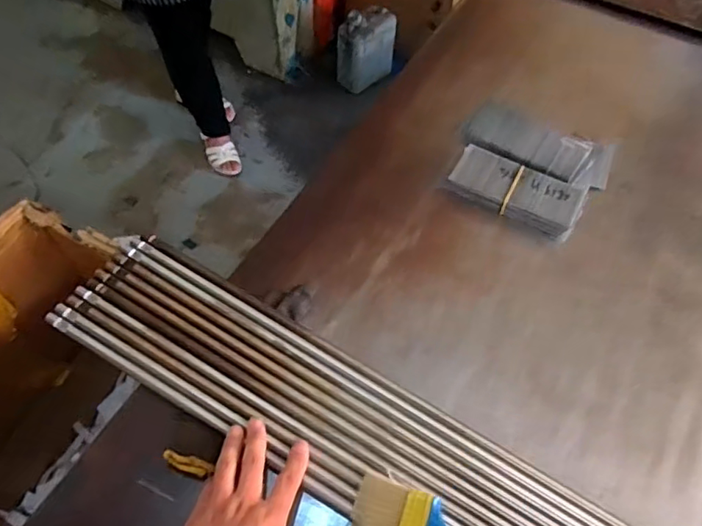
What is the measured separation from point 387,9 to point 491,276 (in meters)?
1.47

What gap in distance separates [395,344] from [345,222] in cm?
17.8

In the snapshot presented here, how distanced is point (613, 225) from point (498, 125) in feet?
0.65

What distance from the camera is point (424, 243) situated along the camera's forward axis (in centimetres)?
70.2

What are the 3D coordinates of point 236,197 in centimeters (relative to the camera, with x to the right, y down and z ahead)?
(-35.4, -20.1, 174.0)

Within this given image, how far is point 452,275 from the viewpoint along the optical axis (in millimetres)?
675

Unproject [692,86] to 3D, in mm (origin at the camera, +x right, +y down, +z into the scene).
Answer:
(796, -413, 1314)

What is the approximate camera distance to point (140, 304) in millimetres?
625

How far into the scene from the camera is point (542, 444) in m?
0.56

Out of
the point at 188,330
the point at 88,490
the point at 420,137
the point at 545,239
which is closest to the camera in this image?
the point at 88,490

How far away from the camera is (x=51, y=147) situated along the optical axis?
176.6 centimetres

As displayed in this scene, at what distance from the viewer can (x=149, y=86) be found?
1844mm

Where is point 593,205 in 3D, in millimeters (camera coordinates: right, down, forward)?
(326, -77, 756)

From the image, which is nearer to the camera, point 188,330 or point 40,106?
point 188,330

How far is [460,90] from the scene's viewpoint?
0.90 metres

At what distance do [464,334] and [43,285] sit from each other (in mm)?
743

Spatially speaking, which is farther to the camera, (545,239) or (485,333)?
(545,239)

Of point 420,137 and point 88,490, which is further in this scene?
point 420,137

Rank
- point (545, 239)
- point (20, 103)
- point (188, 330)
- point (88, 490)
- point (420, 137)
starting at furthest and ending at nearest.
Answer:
point (20, 103), point (420, 137), point (545, 239), point (188, 330), point (88, 490)

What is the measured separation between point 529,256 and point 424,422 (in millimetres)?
261

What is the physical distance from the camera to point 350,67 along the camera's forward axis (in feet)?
6.26

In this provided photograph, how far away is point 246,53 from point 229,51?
60 mm

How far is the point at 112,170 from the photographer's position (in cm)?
176.7
